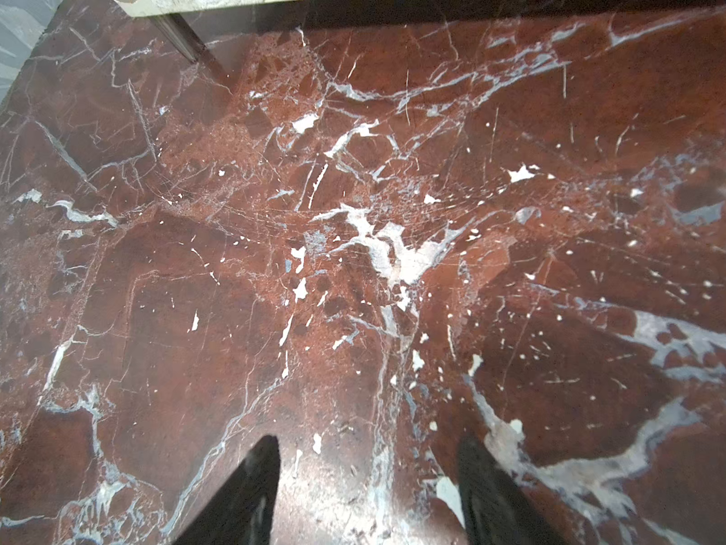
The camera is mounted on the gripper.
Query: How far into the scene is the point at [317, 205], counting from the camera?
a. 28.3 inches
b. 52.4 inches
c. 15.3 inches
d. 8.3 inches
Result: d
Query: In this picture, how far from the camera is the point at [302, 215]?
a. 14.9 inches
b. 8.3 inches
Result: b
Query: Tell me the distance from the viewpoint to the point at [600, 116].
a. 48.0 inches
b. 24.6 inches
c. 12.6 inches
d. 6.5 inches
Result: d
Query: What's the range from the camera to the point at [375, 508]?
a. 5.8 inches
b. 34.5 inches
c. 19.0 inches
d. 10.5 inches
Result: a
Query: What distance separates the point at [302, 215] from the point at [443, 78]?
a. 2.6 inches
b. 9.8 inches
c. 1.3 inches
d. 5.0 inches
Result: d
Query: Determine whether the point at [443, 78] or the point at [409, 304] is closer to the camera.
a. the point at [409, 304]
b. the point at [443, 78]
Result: a
